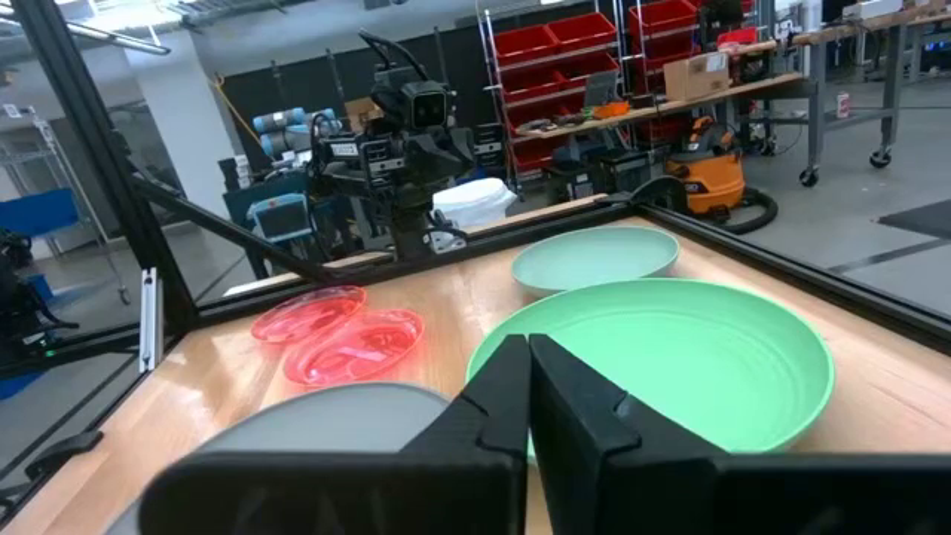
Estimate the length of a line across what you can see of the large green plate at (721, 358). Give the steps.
Actual size ≈ 23.9 cm
Opposite edges: (519, 310), (828, 396)
Size in pixels = √((828 − 519)² + (396 − 310)²) = 321 px
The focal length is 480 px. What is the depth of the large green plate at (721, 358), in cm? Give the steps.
Distance from the camera = focal length × actual size / size in pixels = 480 × 23.9 / 321 = 35.7 cm
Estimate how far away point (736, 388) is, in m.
0.329
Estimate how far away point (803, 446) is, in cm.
28.6
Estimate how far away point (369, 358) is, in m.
0.510
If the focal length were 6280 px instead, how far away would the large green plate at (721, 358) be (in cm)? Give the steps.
Distance from the camera = focal length × actual size / size in pixels = 6280 × 23.9 / 321 = 467.6 cm
